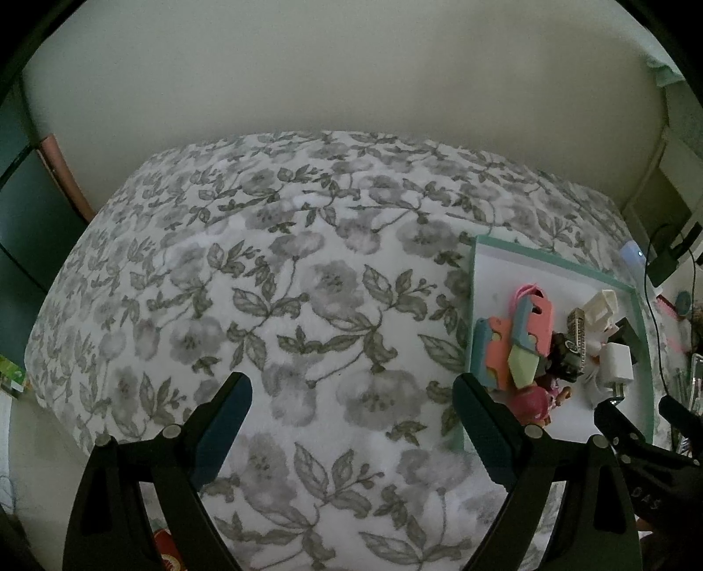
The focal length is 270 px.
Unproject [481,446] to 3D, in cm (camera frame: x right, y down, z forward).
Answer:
(4.8, 5.3, 8.0)

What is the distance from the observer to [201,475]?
0.060m

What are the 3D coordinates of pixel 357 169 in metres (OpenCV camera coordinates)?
(0.011, -0.214, 0.400)

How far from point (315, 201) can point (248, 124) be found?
0.382 metres

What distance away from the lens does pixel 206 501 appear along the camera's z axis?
17.6 cm

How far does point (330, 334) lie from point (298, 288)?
0.066m

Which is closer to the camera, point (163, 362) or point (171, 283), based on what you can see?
point (163, 362)

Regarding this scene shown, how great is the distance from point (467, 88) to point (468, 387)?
551mm

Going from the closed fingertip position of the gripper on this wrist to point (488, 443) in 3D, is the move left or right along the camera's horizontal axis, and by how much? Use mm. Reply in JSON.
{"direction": "right", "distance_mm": 48}

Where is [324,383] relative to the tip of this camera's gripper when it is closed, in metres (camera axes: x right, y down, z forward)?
(-0.023, 0.040, 0.107)

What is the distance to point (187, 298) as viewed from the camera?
29.1 cm

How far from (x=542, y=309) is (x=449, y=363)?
4.34 inches

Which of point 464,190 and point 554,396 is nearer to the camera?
point 554,396

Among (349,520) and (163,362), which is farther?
(163,362)

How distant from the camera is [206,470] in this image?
64 millimetres

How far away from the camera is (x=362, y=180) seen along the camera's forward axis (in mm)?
382

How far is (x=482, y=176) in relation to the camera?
38.6 cm

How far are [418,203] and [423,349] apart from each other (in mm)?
205

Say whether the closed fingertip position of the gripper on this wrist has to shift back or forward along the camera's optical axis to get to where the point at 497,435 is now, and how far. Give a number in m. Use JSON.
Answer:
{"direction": "back", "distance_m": 0.060}

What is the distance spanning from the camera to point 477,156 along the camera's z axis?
1.380 ft

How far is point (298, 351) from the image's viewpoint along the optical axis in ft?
0.834

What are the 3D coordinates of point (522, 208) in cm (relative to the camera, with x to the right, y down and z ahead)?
(26.6, -14.4, 33.9)

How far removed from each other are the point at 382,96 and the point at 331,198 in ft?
0.958

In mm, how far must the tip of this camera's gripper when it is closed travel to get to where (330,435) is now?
117

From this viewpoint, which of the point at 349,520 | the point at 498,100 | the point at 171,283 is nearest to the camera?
the point at 349,520

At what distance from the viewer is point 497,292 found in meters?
0.273

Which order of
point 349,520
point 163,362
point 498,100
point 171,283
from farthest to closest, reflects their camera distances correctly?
1. point 498,100
2. point 171,283
3. point 163,362
4. point 349,520
